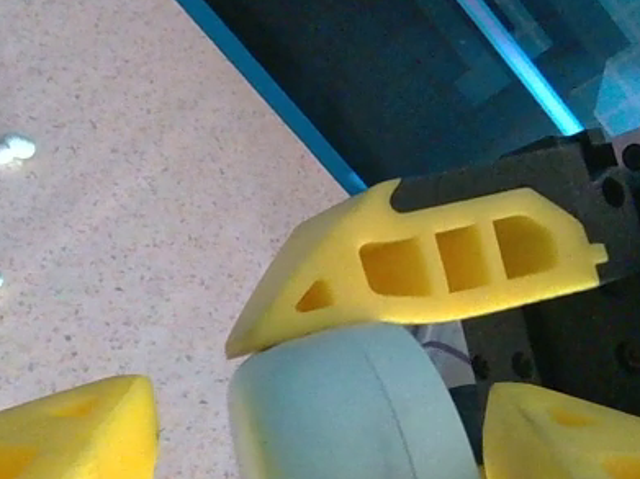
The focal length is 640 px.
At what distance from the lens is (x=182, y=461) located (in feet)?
1.312

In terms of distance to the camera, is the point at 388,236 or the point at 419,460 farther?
the point at 388,236

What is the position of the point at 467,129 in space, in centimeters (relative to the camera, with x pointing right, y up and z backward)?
(15.0, 11.2, -64.4)

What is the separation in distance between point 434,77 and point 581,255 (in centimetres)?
54.0

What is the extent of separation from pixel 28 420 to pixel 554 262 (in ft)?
0.282

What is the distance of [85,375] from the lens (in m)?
0.380

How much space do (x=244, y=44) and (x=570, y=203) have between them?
60.5 cm

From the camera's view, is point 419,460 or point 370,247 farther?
point 370,247

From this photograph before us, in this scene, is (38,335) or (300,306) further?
(38,335)

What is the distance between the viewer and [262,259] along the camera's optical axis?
0.530 meters

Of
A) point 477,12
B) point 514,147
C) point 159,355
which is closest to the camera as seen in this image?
point 159,355

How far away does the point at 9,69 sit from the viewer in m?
0.434

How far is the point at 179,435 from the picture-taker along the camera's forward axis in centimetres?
40.7

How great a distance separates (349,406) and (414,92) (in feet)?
1.920

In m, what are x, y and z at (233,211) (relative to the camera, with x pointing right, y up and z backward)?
(-0.072, 0.024, -0.532)

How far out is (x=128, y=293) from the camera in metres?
0.425

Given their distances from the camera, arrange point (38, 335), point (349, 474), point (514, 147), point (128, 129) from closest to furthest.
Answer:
point (349, 474), point (38, 335), point (128, 129), point (514, 147)

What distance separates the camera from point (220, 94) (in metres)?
0.591

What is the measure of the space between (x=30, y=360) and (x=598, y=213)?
13.02 inches

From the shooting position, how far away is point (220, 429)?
1.408 ft

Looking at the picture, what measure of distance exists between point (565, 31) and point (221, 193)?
1.118 ft

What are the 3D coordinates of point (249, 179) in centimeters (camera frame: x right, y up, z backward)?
(-6.3, 5.4, -56.5)

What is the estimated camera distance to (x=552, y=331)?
0.152 m
